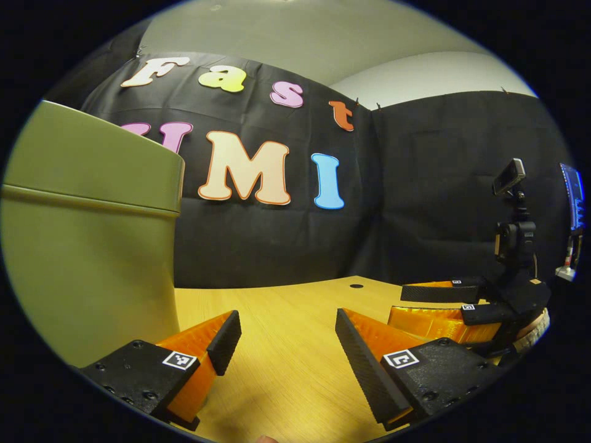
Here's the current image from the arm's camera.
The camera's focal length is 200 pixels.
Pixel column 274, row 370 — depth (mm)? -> 202 mm
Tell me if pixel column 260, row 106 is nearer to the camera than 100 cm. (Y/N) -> Y
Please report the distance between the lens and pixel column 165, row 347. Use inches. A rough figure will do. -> 3 in
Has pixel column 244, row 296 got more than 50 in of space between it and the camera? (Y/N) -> N
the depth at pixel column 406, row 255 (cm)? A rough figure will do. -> 81 cm
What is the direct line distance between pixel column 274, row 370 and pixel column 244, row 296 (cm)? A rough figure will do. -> 35 cm
